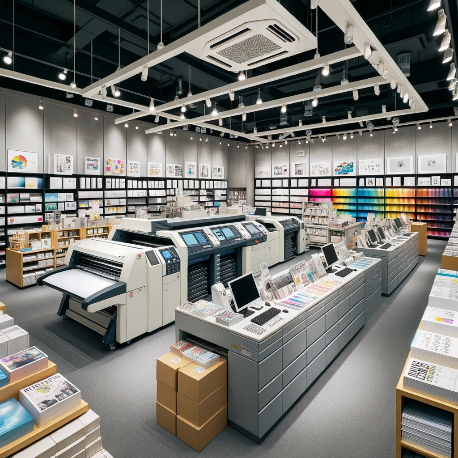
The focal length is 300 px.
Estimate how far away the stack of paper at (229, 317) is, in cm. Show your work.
Edge pixels: (215, 314), (240, 320)
Real size ~ 22.1 cm
Size in pixels = sqrt((240 - 215)**2 + (320 - 314)**2) = 26 px
Distance from the camera = focal length * real size / size in pixels = 300 * 22.1 / 26 = 255.0 cm
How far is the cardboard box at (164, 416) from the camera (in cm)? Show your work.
Edge pixels: (156, 401), (175, 435)
Real size ~ 32.1 cm
Size in pixels = sqrt((175 - 156)**2 + (435 - 401)**2) = 39 px
Distance from the camera = focal length * real size / size in pixels = 300 * 32.1 / 39 = 246.9 cm
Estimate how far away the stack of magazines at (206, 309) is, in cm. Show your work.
Edge pixels: (188, 312), (223, 308)
Real size ~ 33.5 cm
Size in pixels = sqrt((223 - 188)**2 + (312 - 308)**2) = 35 px
Distance from the camera = focal length * real size / size in pixels = 300 * 33.5 / 35 = 287.1 cm
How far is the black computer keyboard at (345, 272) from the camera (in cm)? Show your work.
Edge pixels: (337, 275), (352, 268)
Real size ~ 22.4 cm
Size in pixels = sqrt((352 - 337)**2 + (275 - 268)**2) = 17 px
Distance from the camera = focal length * real size / size in pixels = 300 * 22.4 / 17 = 395.3 cm
